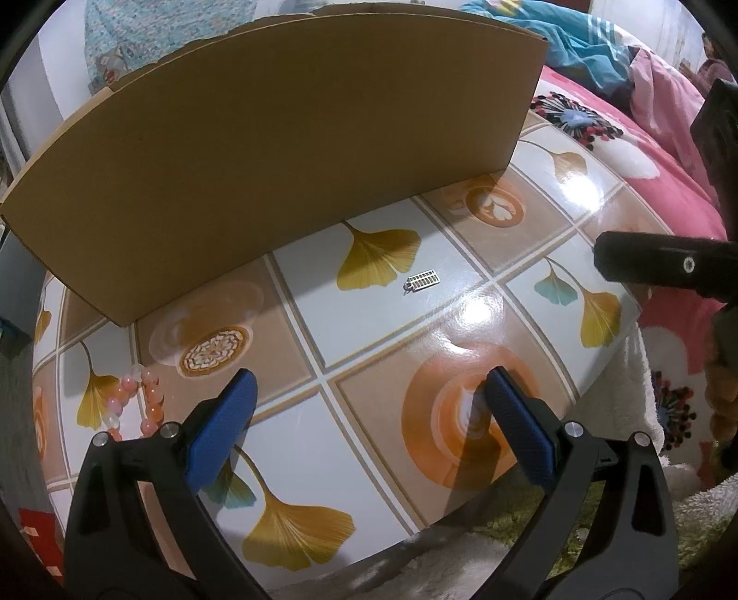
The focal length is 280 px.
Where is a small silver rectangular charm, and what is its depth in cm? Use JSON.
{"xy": [422, 280], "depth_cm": 13.9}
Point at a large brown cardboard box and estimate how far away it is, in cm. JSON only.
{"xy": [277, 152], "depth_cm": 9.6}
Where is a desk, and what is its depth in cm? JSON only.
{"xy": [383, 462], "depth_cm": 9.8}
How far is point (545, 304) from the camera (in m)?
0.131
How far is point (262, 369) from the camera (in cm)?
11.7
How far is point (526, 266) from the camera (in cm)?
14.3
